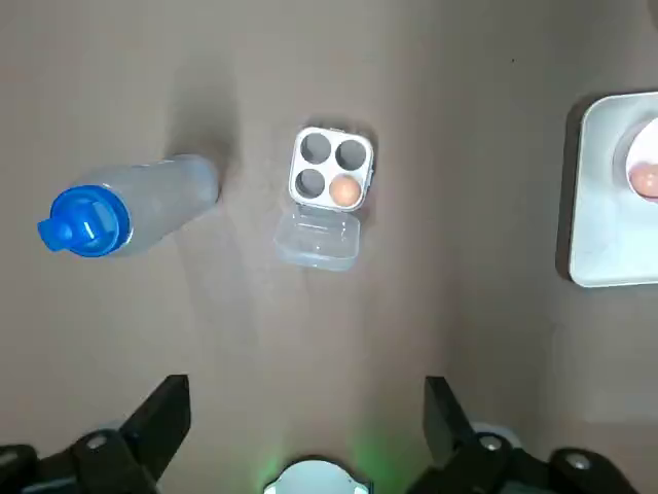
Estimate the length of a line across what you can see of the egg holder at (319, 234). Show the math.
Real span: about 9.9 cm
Edges: (289, 191), (360, 206)
Apparent span = sqrt((360 - 289)^2 + (206 - 191)^2) = 73 px
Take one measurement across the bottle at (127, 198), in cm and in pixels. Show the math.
Real span: about 8.5 cm
Edges: (122, 166), (136, 251)
Apparent span = sqrt((136 - 122)^2 + (251 - 166)^2) = 86 px
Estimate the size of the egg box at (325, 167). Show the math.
Real span: about 10.9 cm
Edges: (291, 162), (371, 175)
Apparent span = sqrt((371 - 291)^2 + (175 - 162)^2) = 81 px
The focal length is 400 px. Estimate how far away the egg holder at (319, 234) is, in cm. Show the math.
Depth = focal length * real span / apparent span = 400 * 9.9 / 73 = 54.2 cm
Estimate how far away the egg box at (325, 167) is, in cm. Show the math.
Depth = focal length * real span / apparent span = 400 * 10.9 / 81 = 53.8 cm
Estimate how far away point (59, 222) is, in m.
0.333
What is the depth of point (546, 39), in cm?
50.6
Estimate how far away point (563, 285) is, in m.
0.601
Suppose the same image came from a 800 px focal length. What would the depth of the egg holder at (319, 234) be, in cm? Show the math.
Depth = focal length * real span / apparent span = 800 * 9.9 / 73 = 108.5 cm
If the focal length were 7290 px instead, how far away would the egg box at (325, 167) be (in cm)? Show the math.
Depth = focal length * real span / apparent span = 7290 * 10.9 / 81 = 981.0 cm
